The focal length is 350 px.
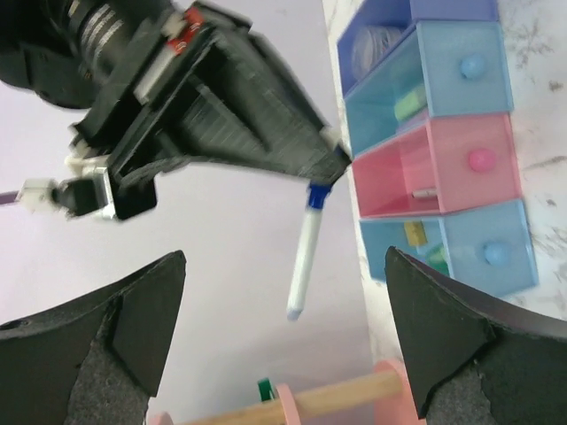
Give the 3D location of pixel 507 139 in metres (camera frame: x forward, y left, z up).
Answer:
(0.282, -0.180, 0.061)

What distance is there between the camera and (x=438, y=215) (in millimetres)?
278

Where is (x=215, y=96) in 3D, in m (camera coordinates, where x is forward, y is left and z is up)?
(0.161, 0.034, 0.054)

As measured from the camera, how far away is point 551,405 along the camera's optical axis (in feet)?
0.195

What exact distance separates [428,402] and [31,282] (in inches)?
23.80

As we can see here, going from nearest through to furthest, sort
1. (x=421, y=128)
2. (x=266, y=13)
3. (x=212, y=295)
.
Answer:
(x=421, y=128) < (x=212, y=295) < (x=266, y=13)

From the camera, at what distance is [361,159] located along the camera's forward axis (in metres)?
0.408

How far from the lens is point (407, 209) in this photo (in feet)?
1.395

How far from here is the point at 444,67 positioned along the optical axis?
0.267m

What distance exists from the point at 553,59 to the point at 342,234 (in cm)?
42.5

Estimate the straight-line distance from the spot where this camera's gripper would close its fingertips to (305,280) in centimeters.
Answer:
5.2

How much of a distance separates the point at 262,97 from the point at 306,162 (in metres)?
0.035

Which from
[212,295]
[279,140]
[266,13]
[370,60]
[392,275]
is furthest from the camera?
[266,13]

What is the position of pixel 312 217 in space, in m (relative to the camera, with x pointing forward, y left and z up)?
(0.181, -0.012, -0.002)

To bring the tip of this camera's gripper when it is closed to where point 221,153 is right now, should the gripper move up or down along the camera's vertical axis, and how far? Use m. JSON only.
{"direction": "up", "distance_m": 0.049}

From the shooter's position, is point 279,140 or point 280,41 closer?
point 279,140

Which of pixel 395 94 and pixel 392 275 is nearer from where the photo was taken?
pixel 392 275

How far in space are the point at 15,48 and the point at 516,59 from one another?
351 mm

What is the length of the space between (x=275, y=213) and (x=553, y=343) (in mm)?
558

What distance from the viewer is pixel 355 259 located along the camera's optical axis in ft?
2.089

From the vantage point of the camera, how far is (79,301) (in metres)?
0.091

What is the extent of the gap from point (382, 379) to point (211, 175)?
40.6 centimetres

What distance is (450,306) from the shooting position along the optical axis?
90mm

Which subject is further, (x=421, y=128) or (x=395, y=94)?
(x=395, y=94)

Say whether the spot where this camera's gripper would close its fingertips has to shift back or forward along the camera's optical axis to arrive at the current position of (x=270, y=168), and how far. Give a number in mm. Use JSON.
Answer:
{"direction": "forward", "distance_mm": 19}

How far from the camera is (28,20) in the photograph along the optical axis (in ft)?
0.665

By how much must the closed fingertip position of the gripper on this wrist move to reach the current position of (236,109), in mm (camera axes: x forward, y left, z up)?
(13, 22, 68)
